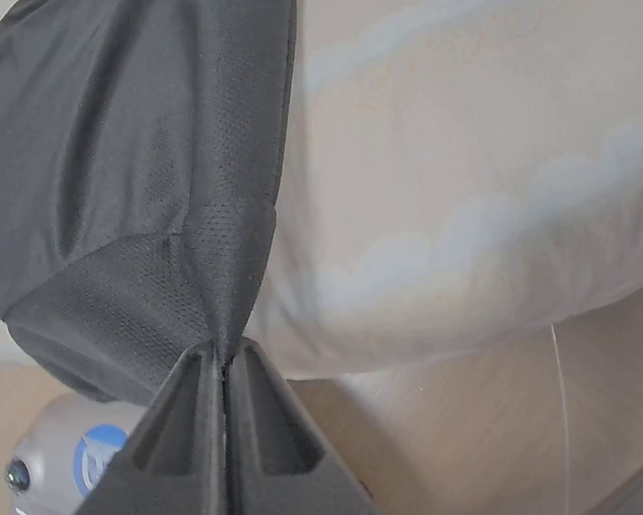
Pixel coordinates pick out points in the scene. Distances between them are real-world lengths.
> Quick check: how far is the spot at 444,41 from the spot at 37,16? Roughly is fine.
About 0.36m.
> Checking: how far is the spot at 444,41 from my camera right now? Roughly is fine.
About 0.11m.
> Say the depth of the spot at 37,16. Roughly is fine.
About 0.19m.
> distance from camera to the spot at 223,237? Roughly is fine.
About 0.10m.
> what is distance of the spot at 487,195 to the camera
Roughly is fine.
About 0.10m.
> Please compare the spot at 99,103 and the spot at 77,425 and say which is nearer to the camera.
The spot at 99,103.
